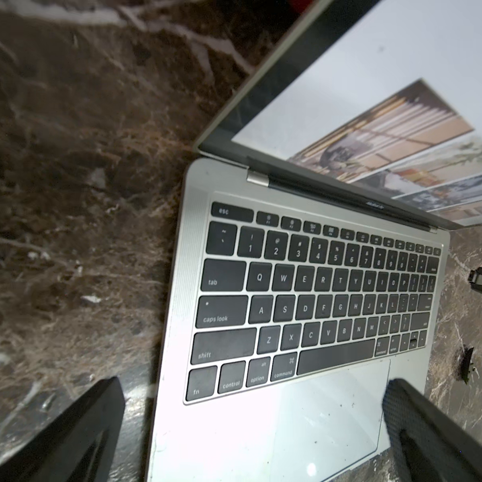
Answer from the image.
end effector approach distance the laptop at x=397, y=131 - 5.9 cm
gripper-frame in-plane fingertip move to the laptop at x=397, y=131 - right: 6.2 cm, up: 7.5 cm
